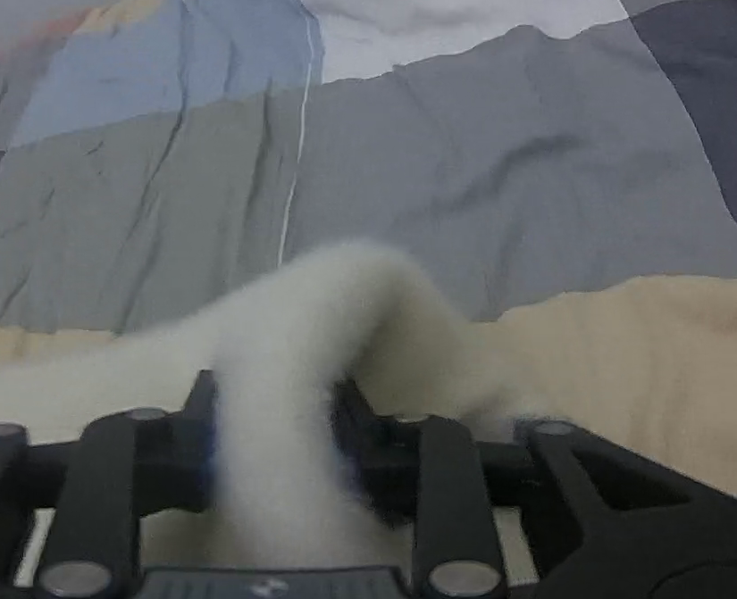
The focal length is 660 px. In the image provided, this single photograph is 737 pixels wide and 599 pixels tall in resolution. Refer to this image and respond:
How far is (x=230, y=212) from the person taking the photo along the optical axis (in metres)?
0.310

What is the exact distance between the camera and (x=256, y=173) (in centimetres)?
32.4

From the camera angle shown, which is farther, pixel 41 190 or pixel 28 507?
pixel 41 190

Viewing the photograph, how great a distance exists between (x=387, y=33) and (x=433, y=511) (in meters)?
0.337

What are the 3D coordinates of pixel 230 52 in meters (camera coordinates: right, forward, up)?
(-0.089, 0.407, 0.163)

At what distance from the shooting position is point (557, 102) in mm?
287

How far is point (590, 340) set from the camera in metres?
0.216

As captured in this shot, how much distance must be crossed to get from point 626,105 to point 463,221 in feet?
0.312

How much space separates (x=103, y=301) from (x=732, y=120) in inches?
11.73

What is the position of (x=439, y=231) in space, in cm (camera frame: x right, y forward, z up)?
(2.9, 26.8, 2.7)

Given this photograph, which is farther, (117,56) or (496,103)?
(117,56)

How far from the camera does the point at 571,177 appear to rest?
261mm

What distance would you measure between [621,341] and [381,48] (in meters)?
0.225

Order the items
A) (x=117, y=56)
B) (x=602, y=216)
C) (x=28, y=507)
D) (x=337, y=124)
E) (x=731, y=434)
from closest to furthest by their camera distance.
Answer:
(x=28, y=507) < (x=731, y=434) < (x=602, y=216) < (x=337, y=124) < (x=117, y=56)

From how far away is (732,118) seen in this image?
246 mm

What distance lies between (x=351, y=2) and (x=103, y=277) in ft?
0.729

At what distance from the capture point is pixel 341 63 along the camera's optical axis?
0.360m

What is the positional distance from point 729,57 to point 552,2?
0.337 feet

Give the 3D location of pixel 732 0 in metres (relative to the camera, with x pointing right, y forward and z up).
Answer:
(0.191, 0.276, 0.146)

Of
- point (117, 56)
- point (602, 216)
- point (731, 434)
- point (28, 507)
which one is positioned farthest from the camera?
point (117, 56)

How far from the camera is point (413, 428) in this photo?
0.100m

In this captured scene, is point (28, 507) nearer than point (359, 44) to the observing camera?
Yes

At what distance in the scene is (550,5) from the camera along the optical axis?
32.0 centimetres
